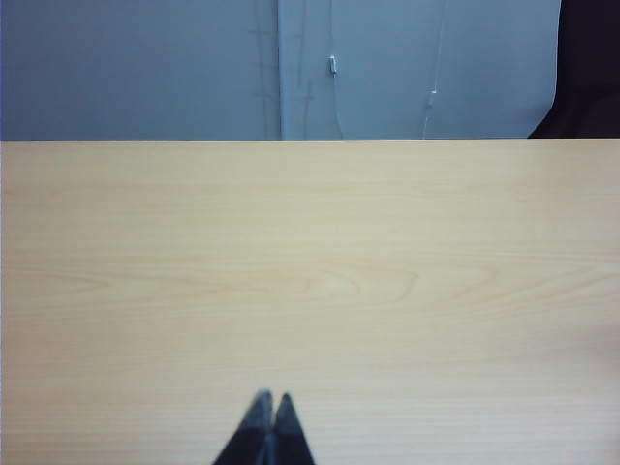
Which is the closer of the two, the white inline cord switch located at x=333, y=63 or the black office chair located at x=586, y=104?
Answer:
That's the black office chair.
